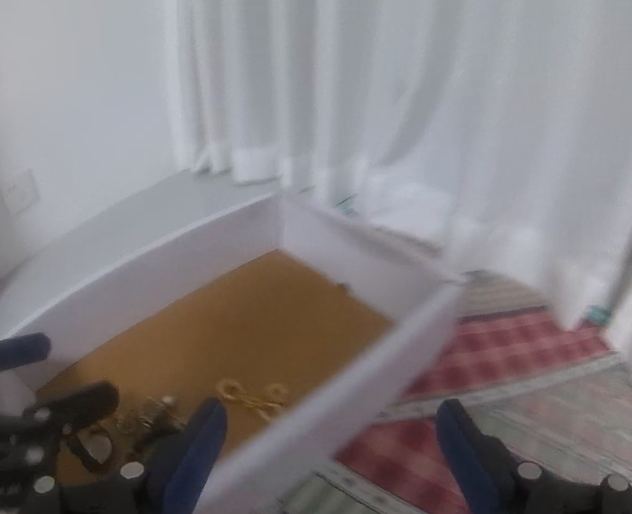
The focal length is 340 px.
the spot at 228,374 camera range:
34.3 cm
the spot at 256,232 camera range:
49.8 cm
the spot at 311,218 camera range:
45.4 cm
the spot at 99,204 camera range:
76.4 cm
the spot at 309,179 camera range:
71.6 cm
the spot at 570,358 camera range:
33.6 cm
